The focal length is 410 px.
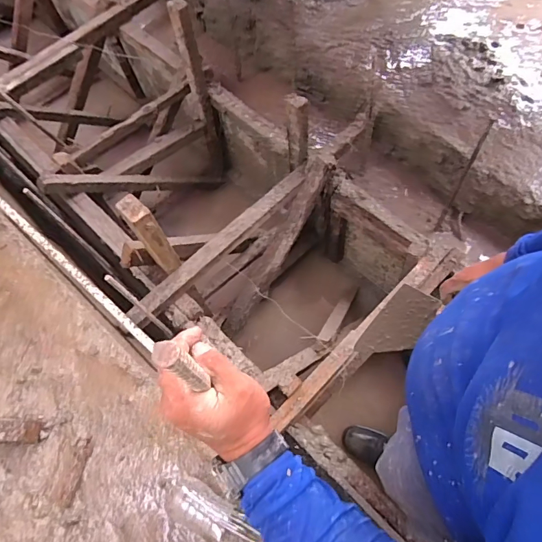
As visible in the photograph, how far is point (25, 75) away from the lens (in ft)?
4.909

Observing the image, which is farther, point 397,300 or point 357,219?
point 357,219

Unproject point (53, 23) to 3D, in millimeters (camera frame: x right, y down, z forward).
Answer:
(-1050, -1183, 2216)

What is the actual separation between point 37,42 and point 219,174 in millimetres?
1030

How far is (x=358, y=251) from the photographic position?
4.751 feet

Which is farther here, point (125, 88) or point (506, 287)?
point (125, 88)

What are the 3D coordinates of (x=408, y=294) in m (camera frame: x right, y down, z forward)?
(0.280, 0.052, 0.825)

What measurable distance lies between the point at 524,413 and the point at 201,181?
159.0cm

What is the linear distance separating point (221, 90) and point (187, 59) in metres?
0.143

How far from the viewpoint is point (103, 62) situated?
80.34 inches

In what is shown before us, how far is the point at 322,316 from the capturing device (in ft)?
5.361

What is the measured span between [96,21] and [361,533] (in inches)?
70.32

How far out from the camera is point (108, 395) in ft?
2.908

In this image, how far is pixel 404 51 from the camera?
1343 millimetres

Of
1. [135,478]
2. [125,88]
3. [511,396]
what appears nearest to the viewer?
[511,396]

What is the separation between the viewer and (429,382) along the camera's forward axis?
1.244 feet

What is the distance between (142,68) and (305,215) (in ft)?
3.287

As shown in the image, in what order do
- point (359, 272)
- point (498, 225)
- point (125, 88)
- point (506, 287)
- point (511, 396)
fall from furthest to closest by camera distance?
1. point (125, 88)
2. point (359, 272)
3. point (498, 225)
4. point (506, 287)
5. point (511, 396)

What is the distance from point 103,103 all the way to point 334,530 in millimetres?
2162

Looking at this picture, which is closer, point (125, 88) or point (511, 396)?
point (511, 396)

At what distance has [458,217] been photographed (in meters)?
1.200

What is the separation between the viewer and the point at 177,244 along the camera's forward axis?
117.8 centimetres

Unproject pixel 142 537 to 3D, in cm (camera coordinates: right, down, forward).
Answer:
(-24.3, 51.1, 75.7)
